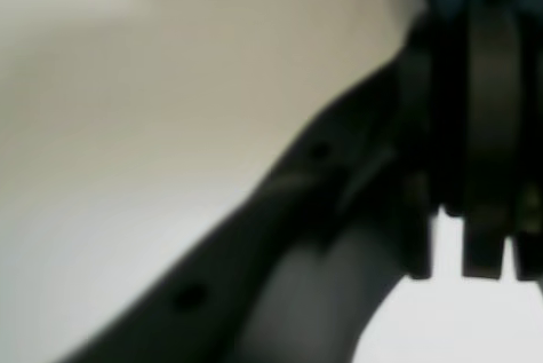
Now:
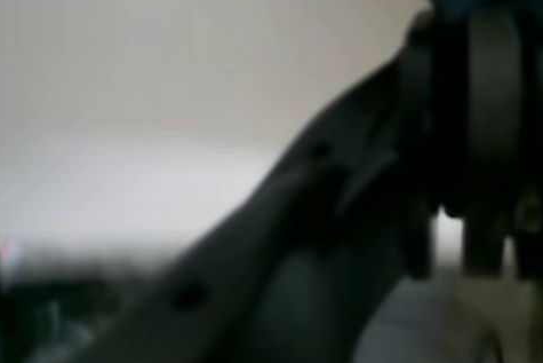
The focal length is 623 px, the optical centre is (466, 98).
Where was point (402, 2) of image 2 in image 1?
[203, 141]
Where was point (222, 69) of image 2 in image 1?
out of view
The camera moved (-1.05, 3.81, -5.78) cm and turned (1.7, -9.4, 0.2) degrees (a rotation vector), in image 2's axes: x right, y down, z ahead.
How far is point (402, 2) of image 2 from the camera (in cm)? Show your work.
Same point in image 1: (203, 141)
Lens distortion: small
Corrected for the turn = (203, 141) rotated by (-1.7, 9.4, -0.2) degrees = (316, 158)
Disparity in y = 158 - 2 = 156 px
Pixels from centre = 158 - 98 = 60 px
Depth = (focal length * move down - pixels from centre * move ahead) / disparity = (623 * 3.81 - 60 * (-5.78)) / 156 = (2373.63 - (-346.8)) / 156 = 2720.43 / 156 = 17.4 cm
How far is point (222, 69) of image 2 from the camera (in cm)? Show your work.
Same point in image 1: out of view, so can't triangulate
Depth ~ 17.2 cm
